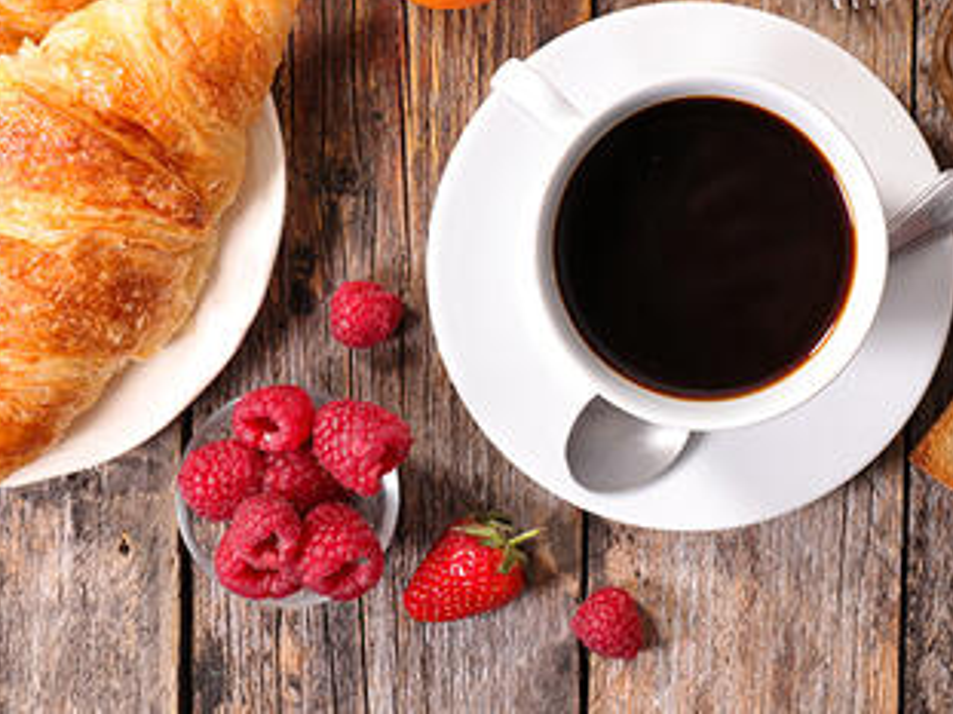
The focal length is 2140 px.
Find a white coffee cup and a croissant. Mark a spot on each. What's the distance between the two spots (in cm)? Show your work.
White coffee cup: pixel (700, 87), depth ≈ 55.1 cm
Croissant: pixel (87, 203), depth ≈ 57.9 cm
Gap across the image ≈ 16.8 cm
Depth gap = 57.9 − 55.1 = 2.8 cm
Straight-line distance = √(gap across the image² + depth gap²) = √(16.8² + 2.8²) = 17.0 cm
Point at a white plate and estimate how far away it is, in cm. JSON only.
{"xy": [553, 393], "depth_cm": 60.2}
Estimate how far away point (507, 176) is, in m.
0.597
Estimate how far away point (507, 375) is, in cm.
60.0
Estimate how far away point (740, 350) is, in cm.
56.5
